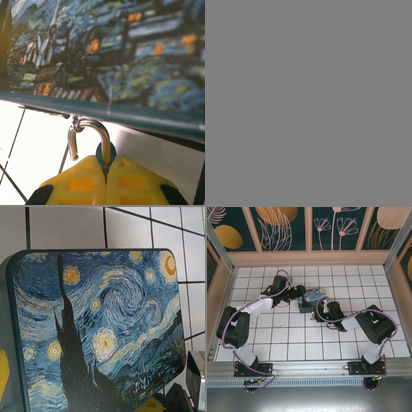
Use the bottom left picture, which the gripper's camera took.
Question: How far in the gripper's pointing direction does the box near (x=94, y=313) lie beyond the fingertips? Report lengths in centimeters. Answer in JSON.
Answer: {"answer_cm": 5.6}

